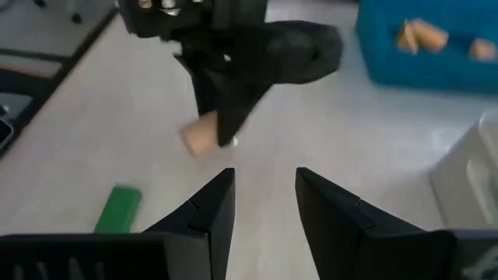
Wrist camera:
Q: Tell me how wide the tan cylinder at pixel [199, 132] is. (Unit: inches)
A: 1.3 inches.
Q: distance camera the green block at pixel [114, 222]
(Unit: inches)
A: 8.4 inches.
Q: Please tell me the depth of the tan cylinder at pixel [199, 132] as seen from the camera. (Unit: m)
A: 0.218 meters.
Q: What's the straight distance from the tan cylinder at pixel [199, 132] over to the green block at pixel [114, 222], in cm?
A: 10.4 centimeters.
